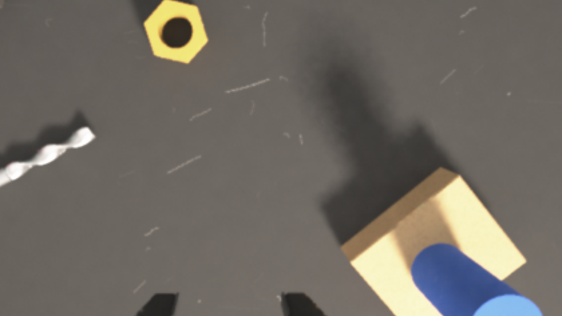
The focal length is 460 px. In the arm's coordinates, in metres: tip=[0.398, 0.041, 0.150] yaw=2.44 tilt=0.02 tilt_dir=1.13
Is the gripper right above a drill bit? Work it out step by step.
Drill bit: pixel (14, 170)
Where the gripper would land: (229, 203)
Error right in the image ~ -0.110 m
Error up in the image ~ 0.018 m
Image right, in the arm's axes = (cos(yaw), sin(yaw)) = (cos(2.44), sin(2.44)) = (-0.764, 0.645)
Image up, in the arm's axes = (-sin(yaw), cos(yaw)) = (-0.645, -0.764)
Move = error right * image right + error up * image up = -0.110 * (-0.764, 0.645) + 0.018 * (-0.645, -0.764) = (0.072, -0.085) m
Goal = tip + move = (0.398, 0.041) + (0.072, -0.085) = (0.470, -0.044) m
Length of the move = sqrt(0.072**2 + (-0.085)**2) = 0.111 m
Lined up (within 0.02 m)? 0.111 >= 0.02, so no
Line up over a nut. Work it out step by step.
Nut: pixel (163, 18)
Where the gripper would land: (229, 203)
Error right in the image ~ -0.030 m
Error up in the image ~ 0.093 m
Image right, in the arm's axes = (cos(yaw), sin(yaw)) = (cos(2.44), sin(2.44)) = (-0.764, 0.645)
Image up, in the arm's axes = (-sin(yaw), cos(yaw)) = (-0.645, -0.764)
Move = error right * image right + error up * image up = -0.030 * (-0.764, 0.645) + 0.093 * (-0.645, -0.764) = (-0.037, -0.090) m
Goal = tip + move = (0.398, 0.041) + (-0.037, -0.090) = (0.361, -0.049) m
Length of the move = sqrt((-0.037)**2 + (-0.090)**2) = 0.097 m
Lined up already (within 0.02 m)? 0.097 >= 0.02, so no
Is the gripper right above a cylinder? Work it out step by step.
Cylinder: pixel (478, 304)
Where the gripper would land: (229, 203)
Error right in the image ~ 0.095 m
Error up in the image ~ -0.019 m
Image right, in the arm's axes = (cos(yaw), sin(yaw)) = (cos(2.44), sin(2.44)) = (-0.764, 0.645)
Image up, in the arm's axes = (-sin(yaw), cos(yaw)) = (-0.645, -0.764)
Move = error right * image right + error up * image up = 0.095 * (-0.764, 0.645) + (-0.019) * (-0.645, -0.764) = (-0.060, 0.076) m
Goal = tip + move = (0.398, 0.041) + (-0.060, 0.076) = (0.338, 0.117) m
Length of the move = sqrt((-0.060)**2 + 0.076**2) = 0.097 m
Lined up (within 0.02 m)? 0.097 >= 0.02, so no
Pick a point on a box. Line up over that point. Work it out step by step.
Box: pixel (422, 228)
Where the gripper would land: (229, 203)
Error right in the image ~ 0.095 m
Error up in the image ~ -0.007 m
Image right, in the arm's axes = (cos(yaw), sin(yaw)) = (cos(2.44), sin(2.44)) = (-0.764, 0.645)
Image up, in the arm's axes = (-sin(yaw), cos(yaw)) = (-0.645, -0.764)
Move = error right * image right + error up * image up = 0.095 * (-0.764, 0.645) + (-0.007) * (-0.645, -0.764) = (-0.068, 0.067) m
Goal = tip + move = (0.398, 0.041) + (-0.068, 0.067) = (0.330, 0.108) m
Length of the move = sqrt((-0.068)**2 + 0.067**2) = 0.095 m
Lined up already (within 0.02 m)? 0.095 >= 0.02, so no
